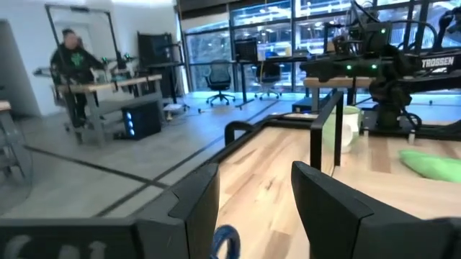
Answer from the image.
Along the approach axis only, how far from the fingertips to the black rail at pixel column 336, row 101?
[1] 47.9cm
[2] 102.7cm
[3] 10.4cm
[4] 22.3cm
[4]

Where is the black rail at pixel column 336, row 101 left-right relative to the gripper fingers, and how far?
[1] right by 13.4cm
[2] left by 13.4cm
[1]

